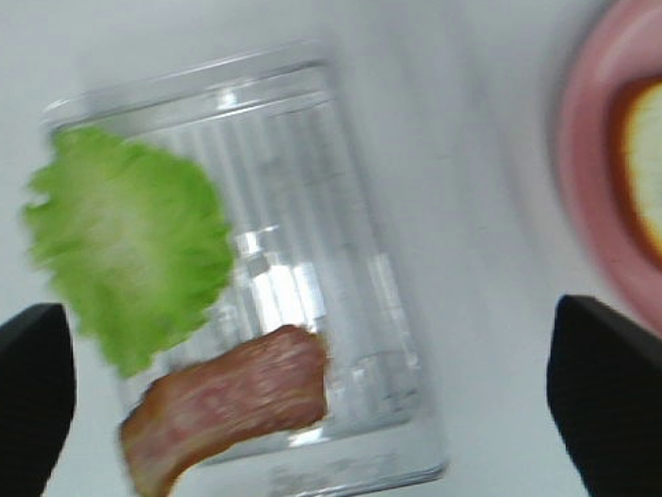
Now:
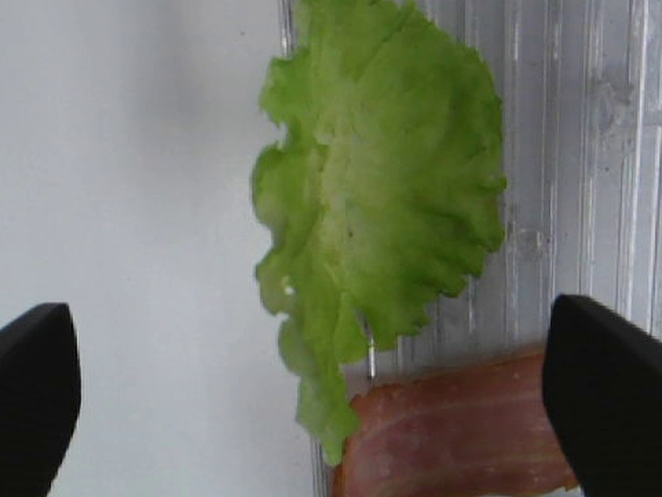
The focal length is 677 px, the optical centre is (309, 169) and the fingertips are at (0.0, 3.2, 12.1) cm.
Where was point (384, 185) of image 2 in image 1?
[155, 240]
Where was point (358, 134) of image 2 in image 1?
[126, 211]
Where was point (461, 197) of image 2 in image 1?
[202, 241]
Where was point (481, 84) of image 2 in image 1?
[199, 177]
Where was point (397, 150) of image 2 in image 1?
[157, 218]
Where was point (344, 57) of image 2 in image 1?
[103, 171]
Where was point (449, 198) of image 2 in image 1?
[195, 243]
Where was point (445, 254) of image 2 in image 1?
[202, 276]
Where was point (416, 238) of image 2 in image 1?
[182, 269]
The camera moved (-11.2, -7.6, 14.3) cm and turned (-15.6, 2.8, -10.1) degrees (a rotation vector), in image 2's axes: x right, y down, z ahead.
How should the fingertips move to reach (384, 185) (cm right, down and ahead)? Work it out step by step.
In image 1: (155, 240)
Lens distortion: small
Without the rotation = (155, 240) rotated by (15.6, -2.8, 10.1) degrees = (123, 23)
Shift in x = 123 - 384 = -261 px
Pixels from centre = 123 - 309 = -186 px
Depth = (focal length * move right - pixels from centre * move ahead) / shift = (677 * (-11.2) - (-186) * 14.3) / (-261) = (-7582.4 - (-2659.8)) / (-261) = -4922.6 / (-261) = 18.9 cm
Right of the camera = (x - centre x) * depth / focal length = (384 - 309) * 18.9 / 677 = 2.1 cm
Down from the camera = (y - centre y) * depth / focal length = (185 - 169) * 18.9 / 677 = 0.4 cm
Offset = (right, down, depth) - fingertips = (2.1, 0.4, 18.9) - (0.0, 3.2, 12.1) = (2.1, -2.8, 6.8) cm
Between the fingers? no
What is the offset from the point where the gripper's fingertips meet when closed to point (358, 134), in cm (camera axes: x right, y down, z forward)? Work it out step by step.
In image 1: (126, 211)
Lens distortion: small
Without the rotation = (126, 211) rotated by (15.6, -2.8, 10.1) degrees = (96, -13)
Shift in x = 96 - 358 = -262 px
Pixels from centre = 96 - 309 = -213 px
Depth = (focal length * move right - pixels from centre * move ahead) / shift = (677 * (-11.2) - (-213) * 14.3) / (-262) = (-7582.4 - (-3045.9)) / (-262) = -4536.5 / (-262) = 17.3 cm
Right of the camera = (x - centre x) * depth / focal length = (358 - 309) * 17.3 / 677 = 1.3 cm
Down from the camera = (y - centre y) * depth / focal length = (134 - 169) * 17.3 / 677 = -0.9 cm
Offset = (right, down, depth) - fingertips = (1.3, -0.9, 17.3) - (0.0, 3.2, 12.1) = (1.3, -4.1, 5.2) cm
Between the fingers? no
